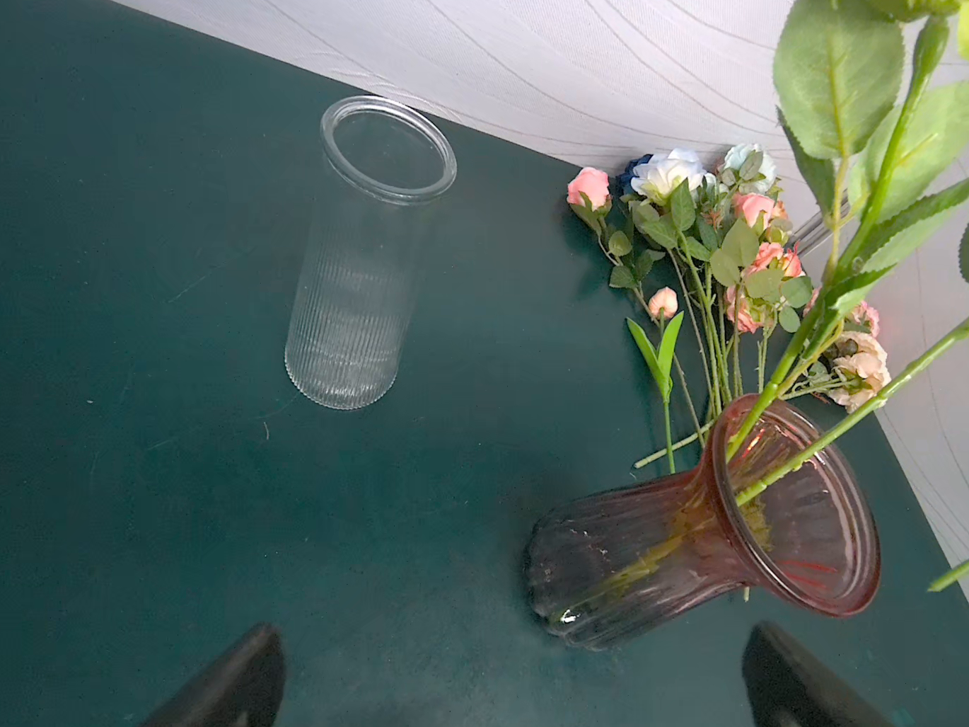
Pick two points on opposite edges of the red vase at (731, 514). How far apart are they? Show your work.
Real size ≈ 21.1 cm
Edges: (531, 540), (863, 497)
Apparent size = √((863 − 531)² + (540 − 497)²) = 335 px
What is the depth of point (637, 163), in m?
0.66
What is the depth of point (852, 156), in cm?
18.1
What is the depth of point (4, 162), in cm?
34.6
